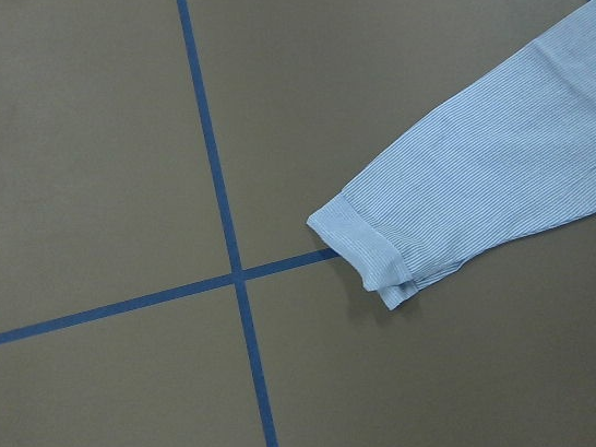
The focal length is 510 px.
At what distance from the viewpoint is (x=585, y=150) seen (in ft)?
1.513

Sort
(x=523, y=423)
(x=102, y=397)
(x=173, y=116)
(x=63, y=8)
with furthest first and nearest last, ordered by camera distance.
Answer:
(x=63, y=8) > (x=173, y=116) > (x=102, y=397) > (x=523, y=423)

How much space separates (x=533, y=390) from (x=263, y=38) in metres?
0.417

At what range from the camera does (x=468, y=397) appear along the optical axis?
0.432 meters

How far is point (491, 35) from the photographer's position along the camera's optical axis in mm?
495

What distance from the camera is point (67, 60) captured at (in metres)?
0.535

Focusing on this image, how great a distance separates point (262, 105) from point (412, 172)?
0.161 metres

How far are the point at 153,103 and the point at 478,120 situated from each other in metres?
0.321

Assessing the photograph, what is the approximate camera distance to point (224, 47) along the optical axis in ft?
1.708

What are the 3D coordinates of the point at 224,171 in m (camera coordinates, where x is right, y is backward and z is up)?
(-0.071, -0.494, 0.051)

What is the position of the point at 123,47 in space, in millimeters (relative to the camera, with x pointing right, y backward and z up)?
(-180, -531, 183)

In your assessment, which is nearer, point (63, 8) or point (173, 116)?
point (173, 116)

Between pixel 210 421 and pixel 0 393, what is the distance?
0.643 feet

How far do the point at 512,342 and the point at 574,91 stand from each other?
9.66 inches

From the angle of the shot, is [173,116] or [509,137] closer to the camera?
[509,137]

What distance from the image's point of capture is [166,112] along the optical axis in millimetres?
512

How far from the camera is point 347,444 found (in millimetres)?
435

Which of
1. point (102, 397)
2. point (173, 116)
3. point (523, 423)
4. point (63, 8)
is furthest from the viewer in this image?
point (63, 8)

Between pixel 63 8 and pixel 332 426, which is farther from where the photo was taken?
pixel 63 8

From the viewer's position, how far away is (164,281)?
18.81 inches

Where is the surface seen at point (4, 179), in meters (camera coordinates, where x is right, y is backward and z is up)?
(-0.291, -0.515, 0.044)

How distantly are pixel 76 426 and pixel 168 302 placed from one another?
13.3cm

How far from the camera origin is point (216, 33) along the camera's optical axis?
52.5cm
